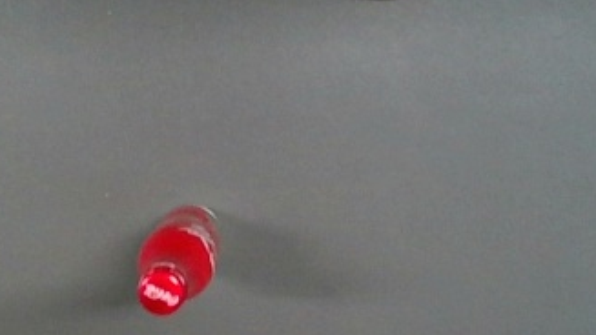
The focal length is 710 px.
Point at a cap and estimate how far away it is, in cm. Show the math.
Pixel: (163, 284)
Endpoints: (163, 264), (163, 314)
Apparent span = 314 − 264 = 50 px
Actual span ≈ 2.9 cm
Distance from the camera = focal length × actual span / apparent span = 710 × 2.9 / 50 = 41.2 cm
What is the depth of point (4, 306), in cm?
59.5
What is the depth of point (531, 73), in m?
0.545
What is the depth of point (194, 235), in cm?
47.2
